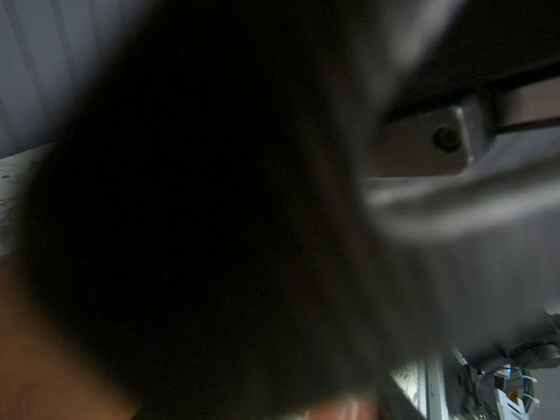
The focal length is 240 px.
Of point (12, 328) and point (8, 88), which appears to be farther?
point (8, 88)

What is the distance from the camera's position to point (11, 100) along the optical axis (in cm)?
35.1

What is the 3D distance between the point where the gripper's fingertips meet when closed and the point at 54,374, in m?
0.27

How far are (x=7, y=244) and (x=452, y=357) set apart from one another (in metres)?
0.64

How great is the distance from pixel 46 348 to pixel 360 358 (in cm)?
31.9

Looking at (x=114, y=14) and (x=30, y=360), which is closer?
(x=30, y=360)

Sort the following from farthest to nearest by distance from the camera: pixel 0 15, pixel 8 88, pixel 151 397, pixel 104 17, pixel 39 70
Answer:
pixel 104 17, pixel 39 70, pixel 8 88, pixel 0 15, pixel 151 397

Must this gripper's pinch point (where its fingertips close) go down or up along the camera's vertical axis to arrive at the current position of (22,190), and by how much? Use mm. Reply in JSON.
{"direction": "up", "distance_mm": 77}

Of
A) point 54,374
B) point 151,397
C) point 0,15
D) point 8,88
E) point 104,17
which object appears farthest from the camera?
point 104,17

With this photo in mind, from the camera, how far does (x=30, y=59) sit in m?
0.35

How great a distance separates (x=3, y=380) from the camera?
0.21 m

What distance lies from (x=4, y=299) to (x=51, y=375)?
3.99 inches

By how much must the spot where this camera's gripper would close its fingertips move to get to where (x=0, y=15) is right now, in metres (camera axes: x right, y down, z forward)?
(-0.371, -0.293, 0.209)

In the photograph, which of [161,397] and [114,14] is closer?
[161,397]

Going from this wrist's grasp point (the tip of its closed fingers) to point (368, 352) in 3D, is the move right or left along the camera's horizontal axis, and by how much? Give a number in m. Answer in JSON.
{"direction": "right", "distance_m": 0.023}

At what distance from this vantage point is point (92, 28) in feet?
1.31

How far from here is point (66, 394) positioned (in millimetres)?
217

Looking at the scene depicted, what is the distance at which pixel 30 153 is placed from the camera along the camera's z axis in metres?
0.39

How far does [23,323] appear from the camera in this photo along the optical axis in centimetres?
24.0

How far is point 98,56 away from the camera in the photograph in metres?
0.43

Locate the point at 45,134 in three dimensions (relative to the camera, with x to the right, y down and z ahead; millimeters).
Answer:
(-419, -127, 410)

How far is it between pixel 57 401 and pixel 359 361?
294mm

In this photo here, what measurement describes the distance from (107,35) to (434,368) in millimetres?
759

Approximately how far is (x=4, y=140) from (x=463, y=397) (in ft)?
2.56

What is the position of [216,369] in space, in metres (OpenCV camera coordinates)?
(-0.016, 0.036, 0.057)

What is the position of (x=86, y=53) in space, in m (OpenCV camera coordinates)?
(-0.345, -0.262, 0.411)

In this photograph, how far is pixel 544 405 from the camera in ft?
1.21
